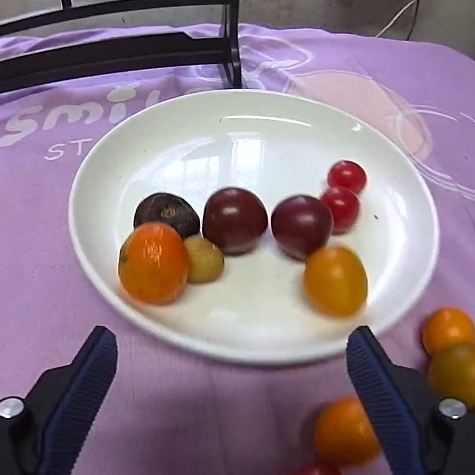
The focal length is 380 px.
which is longer irl, the white plate at (237, 109) or the tangerine
A. the tangerine B. the white plate
B
The tangerine stays put; if you carried the white plate at (237, 109) there, would you move it right or left across the image?
A. left B. right
A
If the robot picked up the tangerine and carried it over to the white plate at (237, 109), would it move up or down in the image?
A. down B. up
B
